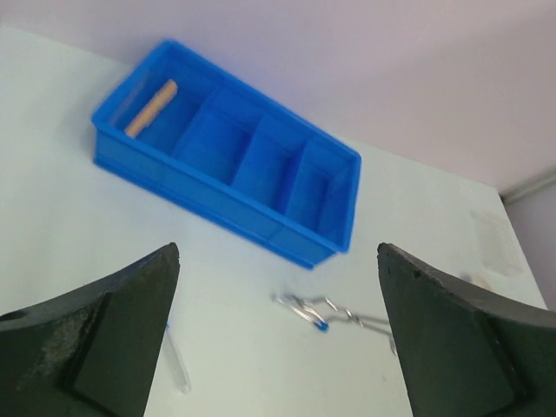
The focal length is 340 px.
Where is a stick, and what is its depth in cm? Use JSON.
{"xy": [149, 108], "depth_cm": 47.5}
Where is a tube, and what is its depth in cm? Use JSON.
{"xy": [175, 366], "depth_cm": 36.7}
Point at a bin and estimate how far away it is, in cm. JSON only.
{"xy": [218, 195], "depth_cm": 41.8}
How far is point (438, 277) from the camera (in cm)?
10.1
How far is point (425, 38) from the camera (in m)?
0.516
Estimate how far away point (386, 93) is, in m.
0.610
